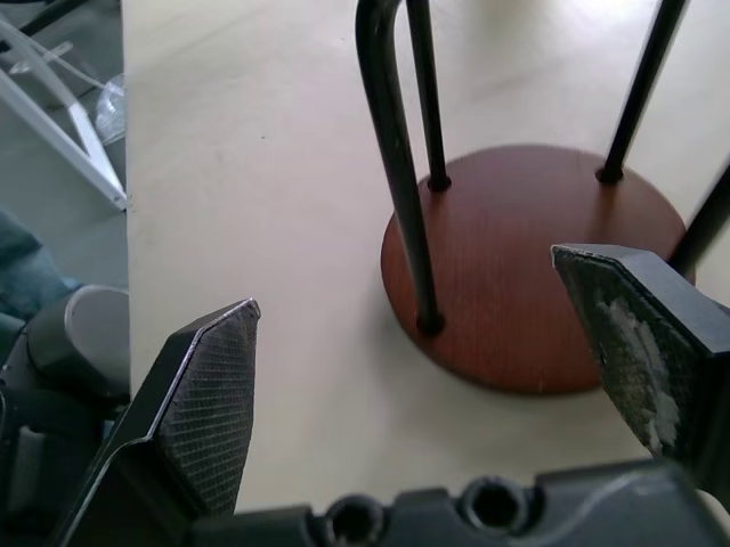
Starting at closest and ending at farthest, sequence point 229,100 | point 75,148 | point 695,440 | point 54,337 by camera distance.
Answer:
1. point 695,440
2. point 229,100
3. point 54,337
4. point 75,148

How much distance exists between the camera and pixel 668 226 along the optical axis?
0.147 meters

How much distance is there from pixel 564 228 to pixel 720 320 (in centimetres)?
8.8

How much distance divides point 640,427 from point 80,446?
343 mm

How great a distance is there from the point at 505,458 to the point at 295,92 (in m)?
0.210

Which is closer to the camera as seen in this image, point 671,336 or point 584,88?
point 671,336

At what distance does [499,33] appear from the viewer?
10.34 inches

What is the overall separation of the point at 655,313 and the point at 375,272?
0.110 meters

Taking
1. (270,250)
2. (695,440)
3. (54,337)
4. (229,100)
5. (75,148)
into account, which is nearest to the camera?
(695,440)

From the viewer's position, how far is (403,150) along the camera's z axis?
0.279 ft

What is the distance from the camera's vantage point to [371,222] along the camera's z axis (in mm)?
186

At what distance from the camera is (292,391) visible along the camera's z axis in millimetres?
147

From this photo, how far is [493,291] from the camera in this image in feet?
0.483

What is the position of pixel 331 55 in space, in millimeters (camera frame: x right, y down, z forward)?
(-17, -130, 268)

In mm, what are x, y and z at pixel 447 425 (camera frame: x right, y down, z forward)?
(26, 46, 134)

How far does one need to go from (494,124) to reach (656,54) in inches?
3.15

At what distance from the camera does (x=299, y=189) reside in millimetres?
204

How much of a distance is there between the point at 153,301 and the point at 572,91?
219 millimetres

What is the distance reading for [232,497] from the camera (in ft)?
0.243

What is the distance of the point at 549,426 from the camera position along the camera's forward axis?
0.129 m

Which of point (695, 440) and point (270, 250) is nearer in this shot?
point (695, 440)

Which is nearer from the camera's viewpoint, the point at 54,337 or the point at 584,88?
the point at 584,88

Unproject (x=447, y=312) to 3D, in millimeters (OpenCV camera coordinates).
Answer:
(30, 14, 152)
